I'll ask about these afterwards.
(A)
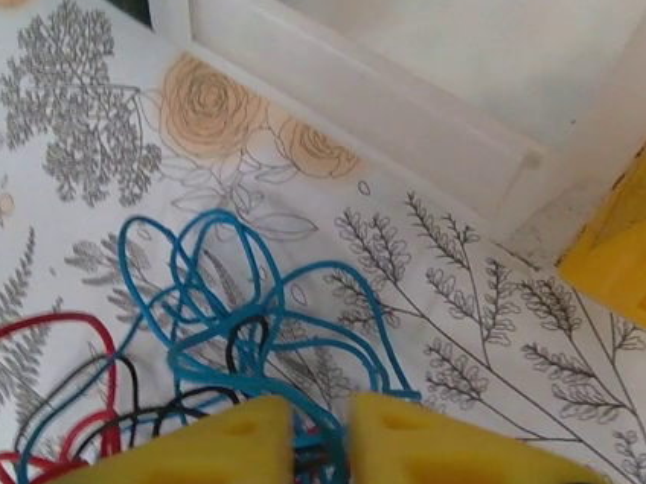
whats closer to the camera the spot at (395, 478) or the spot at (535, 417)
the spot at (395, 478)
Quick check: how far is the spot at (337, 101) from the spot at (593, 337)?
0.09 m
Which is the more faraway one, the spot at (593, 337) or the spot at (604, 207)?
the spot at (593, 337)
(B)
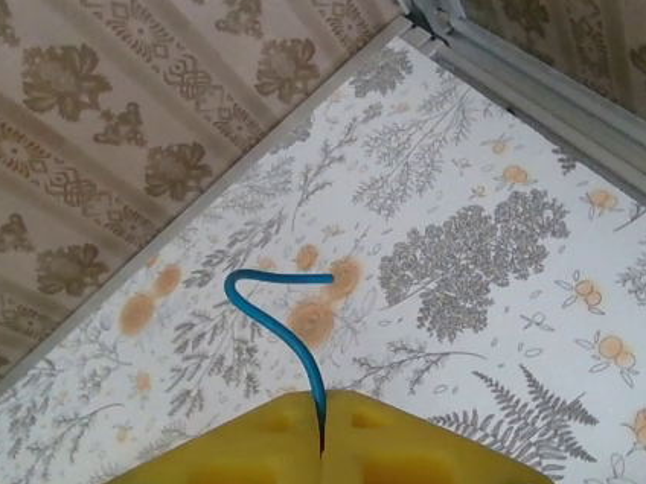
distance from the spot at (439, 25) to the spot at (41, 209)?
0.39 m
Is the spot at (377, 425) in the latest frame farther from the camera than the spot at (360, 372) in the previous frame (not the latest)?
no
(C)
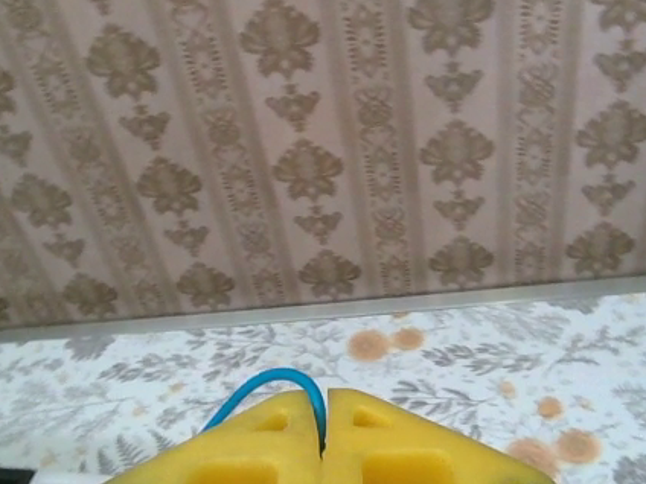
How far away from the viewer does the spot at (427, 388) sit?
0.56 m
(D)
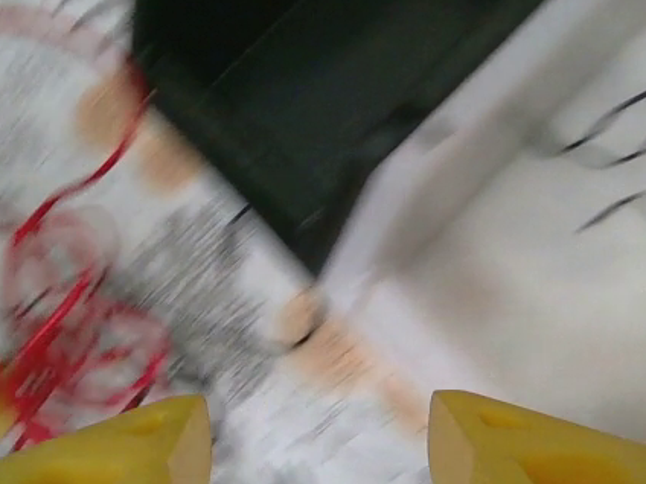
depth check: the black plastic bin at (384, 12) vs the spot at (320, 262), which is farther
the black plastic bin at (384, 12)
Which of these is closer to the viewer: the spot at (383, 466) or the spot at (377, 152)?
the spot at (377, 152)
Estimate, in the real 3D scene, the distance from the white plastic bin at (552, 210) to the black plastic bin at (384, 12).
0.11 m
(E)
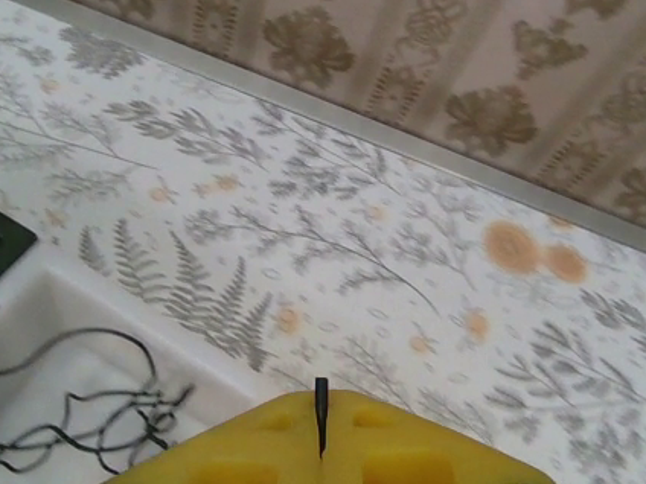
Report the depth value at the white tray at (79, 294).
0.25 m
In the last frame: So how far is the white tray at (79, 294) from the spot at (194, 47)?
0.26 m
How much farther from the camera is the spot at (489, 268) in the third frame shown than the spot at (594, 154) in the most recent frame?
0.22 m
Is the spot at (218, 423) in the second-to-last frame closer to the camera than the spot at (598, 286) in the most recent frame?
yes
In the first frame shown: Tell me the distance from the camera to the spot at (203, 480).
0.07 m
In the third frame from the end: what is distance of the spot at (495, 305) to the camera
0.62 m
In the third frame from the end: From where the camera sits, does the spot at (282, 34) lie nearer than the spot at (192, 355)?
yes
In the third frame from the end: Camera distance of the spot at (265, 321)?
0.65 m
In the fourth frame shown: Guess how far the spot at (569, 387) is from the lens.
0.21 m
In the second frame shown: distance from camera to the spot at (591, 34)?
0.39 m
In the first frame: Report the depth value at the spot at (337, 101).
0.14 m
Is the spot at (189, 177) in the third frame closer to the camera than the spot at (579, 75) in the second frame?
no
